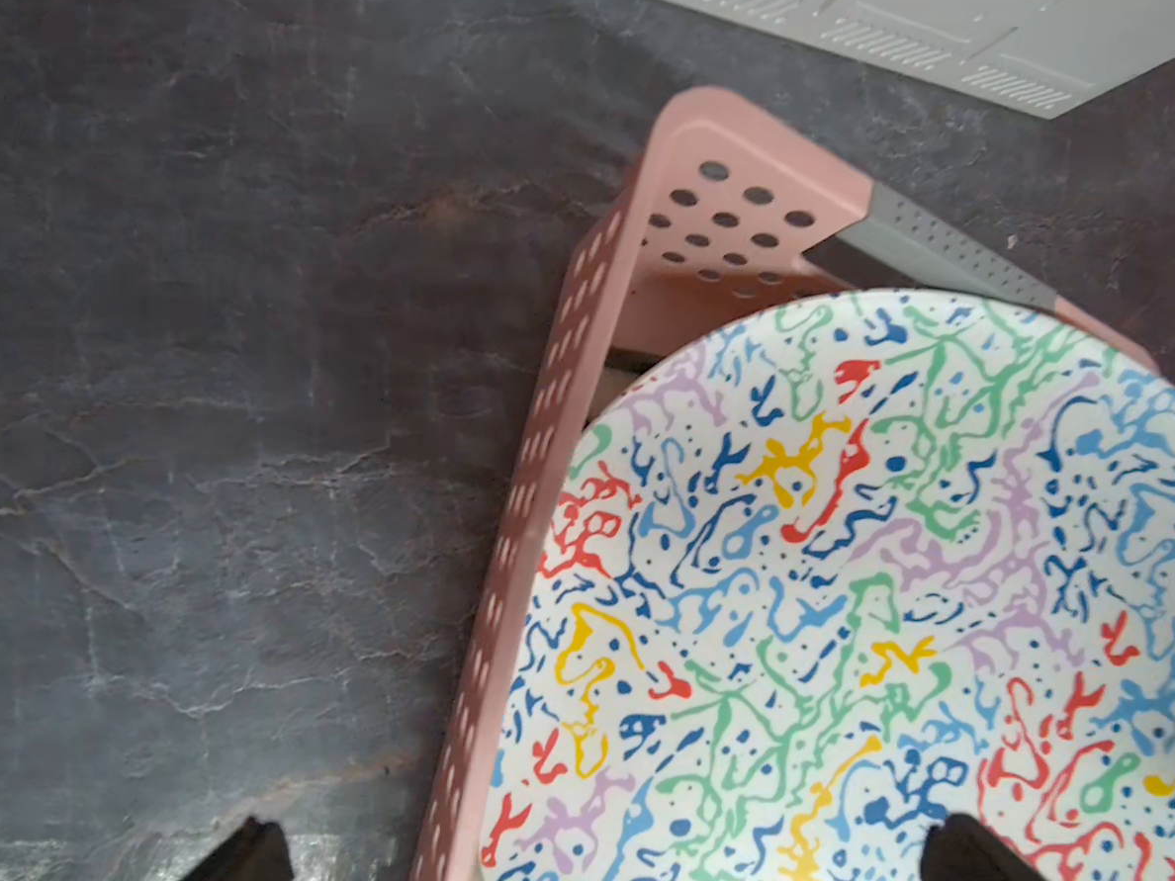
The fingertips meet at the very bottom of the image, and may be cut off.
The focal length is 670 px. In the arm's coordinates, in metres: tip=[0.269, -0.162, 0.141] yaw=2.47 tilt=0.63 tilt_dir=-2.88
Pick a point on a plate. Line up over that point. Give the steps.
Plate: pixel (926, 573)
Where the gripper would land: (512, 734)
Offset right in the picture ≈ 0.131 m
Offset up in the picture ≈ 0.025 m
Picture right, in the arm's axes = (cos(yaw), sin(yaw)) = (cos(2.47), sin(2.47)) = (-0.783, 0.622)
Picture up, in the arm's axes = (-sin(yaw), cos(yaw)) = (-0.622, -0.783)
Move = offset right × picture right + offset up × picture up = 0.131 × (-0.783, 0.622) + 0.025 × (-0.622, -0.783) = (-0.118, 0.062) m
Target = tip + move = (0.269, -0.162) + (-0.118, 0.062) = (0.151, -0.100) m
Distance to move = √((-0.118)² + 0.062²) = 0.133 m
Already lined up (within 0.02 m)? 0.133 ≥ 0.02, so no
